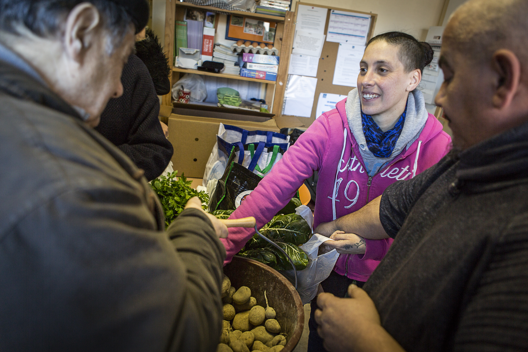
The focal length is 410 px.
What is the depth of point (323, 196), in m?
1.455
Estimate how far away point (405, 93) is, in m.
1.428
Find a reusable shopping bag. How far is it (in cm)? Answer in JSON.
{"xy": [247, 157], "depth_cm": 199.6}
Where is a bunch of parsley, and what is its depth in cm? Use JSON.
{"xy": [176, 195], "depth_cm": 143.8}
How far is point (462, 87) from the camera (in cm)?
81.6
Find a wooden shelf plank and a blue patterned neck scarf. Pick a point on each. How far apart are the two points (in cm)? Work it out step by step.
Wooden shelf plank: at (220, 75), depth ≈ 284.6 cm
Blue patterned neck scarf: at (381, 137), depth ≈ 136.3 cm
Gap in the image plane ≈ 89.6 cm
Depth gap = 284.6 − 136.3 = 148.3 cm
Straight-line distance = √(gap in the image plane² + depth gap²) = √(89.6² + 148.3²) = 173.3 cm
